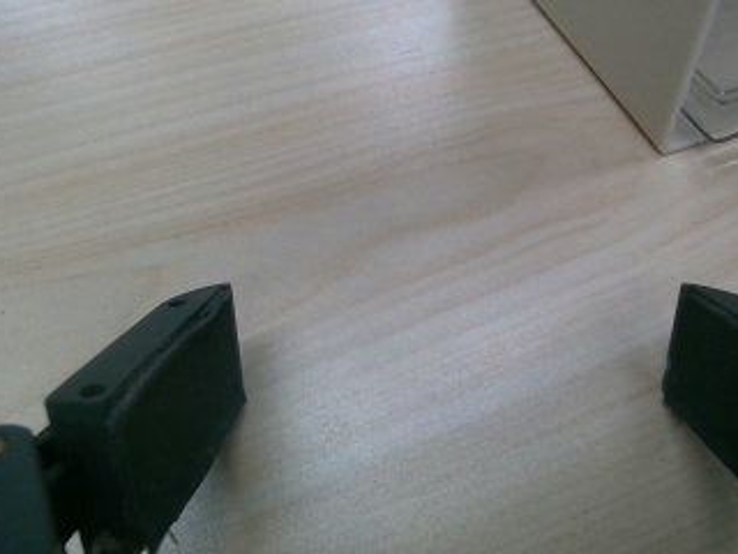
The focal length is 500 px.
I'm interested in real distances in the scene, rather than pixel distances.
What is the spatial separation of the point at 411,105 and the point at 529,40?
2.36 inches

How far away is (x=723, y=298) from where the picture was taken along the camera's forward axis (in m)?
0.084

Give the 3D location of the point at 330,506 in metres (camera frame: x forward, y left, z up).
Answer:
(0.119, 0.009, -0.055)

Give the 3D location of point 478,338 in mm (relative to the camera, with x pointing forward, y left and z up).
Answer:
(138, -31, -17)

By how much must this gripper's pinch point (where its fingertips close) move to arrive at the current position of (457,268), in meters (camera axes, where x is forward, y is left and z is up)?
(0.037, -0.010, 0.010)

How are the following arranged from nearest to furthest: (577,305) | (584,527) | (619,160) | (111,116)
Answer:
(584,527), (577,305), (619,160), (111,116)

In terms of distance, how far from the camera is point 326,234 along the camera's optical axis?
15.9cm

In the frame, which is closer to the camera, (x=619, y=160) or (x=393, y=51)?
(x=619, y=160)

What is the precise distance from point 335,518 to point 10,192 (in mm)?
154

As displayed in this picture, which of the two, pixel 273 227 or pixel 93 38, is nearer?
pixel 273 227

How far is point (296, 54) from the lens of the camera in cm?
20.2

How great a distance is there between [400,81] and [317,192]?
0.196 ft

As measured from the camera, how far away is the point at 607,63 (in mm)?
175

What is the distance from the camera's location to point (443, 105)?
0.602ft

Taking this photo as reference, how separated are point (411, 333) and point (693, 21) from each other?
0.121 metres

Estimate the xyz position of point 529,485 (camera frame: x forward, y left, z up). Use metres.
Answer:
(0.117, -0.039, -0.050)

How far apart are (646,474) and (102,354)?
119 mm

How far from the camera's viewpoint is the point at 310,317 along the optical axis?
0.477 feet

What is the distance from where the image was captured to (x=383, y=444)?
12.6 centimetres

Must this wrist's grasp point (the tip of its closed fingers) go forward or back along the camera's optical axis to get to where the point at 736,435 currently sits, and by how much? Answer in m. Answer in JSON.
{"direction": "back", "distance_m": 0.034}

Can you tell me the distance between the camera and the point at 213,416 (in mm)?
88

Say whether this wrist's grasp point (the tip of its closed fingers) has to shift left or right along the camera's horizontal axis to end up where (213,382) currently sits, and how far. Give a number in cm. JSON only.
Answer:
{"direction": "left", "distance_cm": 4.4}

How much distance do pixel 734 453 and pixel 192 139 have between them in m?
0.180

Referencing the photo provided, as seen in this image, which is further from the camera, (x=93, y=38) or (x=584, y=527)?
(x=93, y=38)

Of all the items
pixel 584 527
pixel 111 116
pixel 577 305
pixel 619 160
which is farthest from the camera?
pixel 111 116

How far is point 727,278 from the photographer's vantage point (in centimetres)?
14.1

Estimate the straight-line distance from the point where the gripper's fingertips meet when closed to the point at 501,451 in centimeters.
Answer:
4.0
